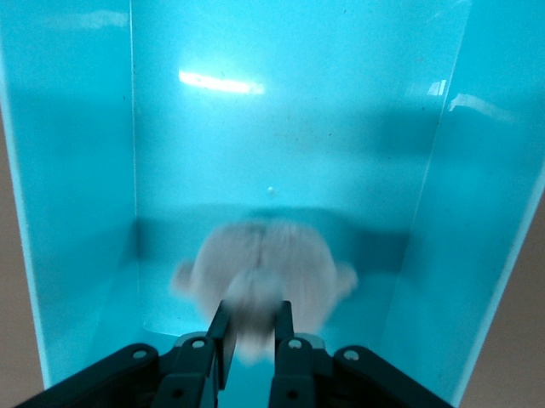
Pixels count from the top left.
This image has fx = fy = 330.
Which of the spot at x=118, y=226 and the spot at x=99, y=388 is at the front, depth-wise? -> Closer: the spot at x=99, y=388
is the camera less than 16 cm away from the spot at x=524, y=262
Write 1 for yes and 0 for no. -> 0
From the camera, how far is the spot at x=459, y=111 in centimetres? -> Approximately 20.8 cm.
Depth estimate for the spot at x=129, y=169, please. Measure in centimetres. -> Roughly 24.7 cm from the viewpoint.
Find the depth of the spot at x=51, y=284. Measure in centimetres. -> The depth is 19.0 cm.
